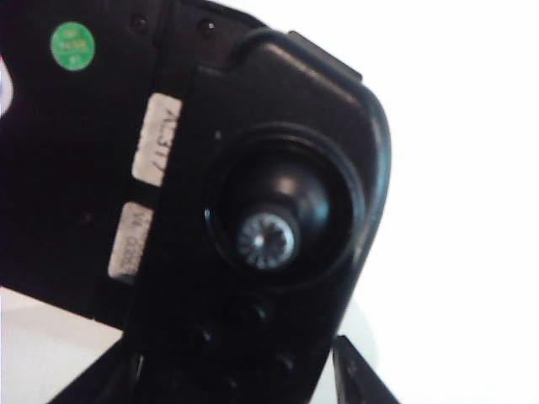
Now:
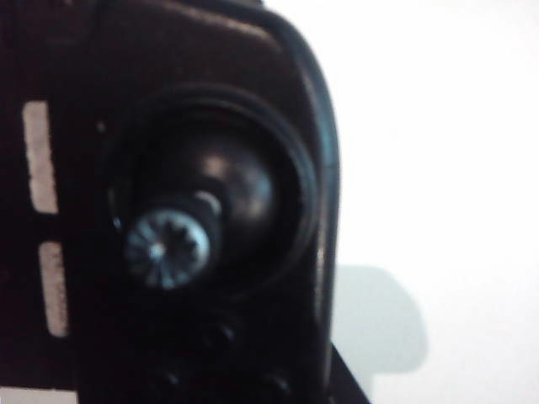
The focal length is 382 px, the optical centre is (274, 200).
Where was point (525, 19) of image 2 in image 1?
out of view
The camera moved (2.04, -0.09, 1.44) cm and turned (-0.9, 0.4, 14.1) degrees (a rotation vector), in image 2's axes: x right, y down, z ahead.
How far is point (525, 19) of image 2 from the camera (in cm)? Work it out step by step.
In image 1: out of view, so can't triangulate
Depth by eye ~ 8.5 cm
